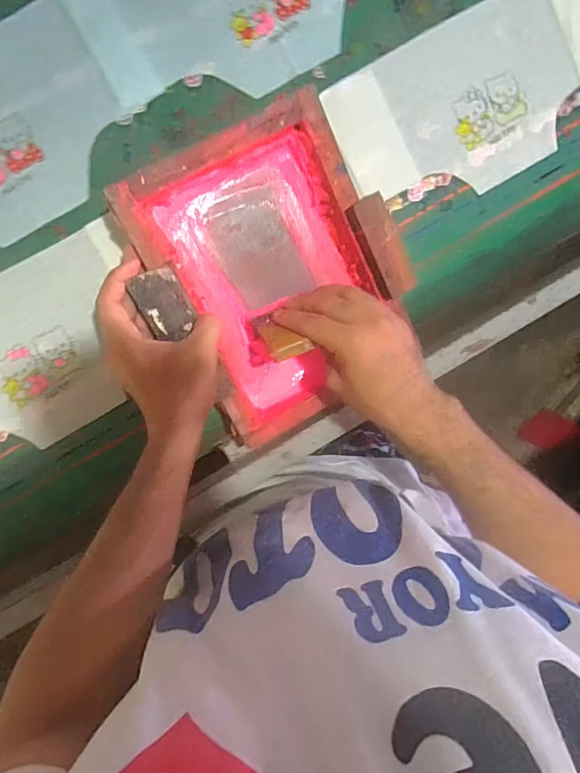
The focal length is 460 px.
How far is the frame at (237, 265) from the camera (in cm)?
43.7
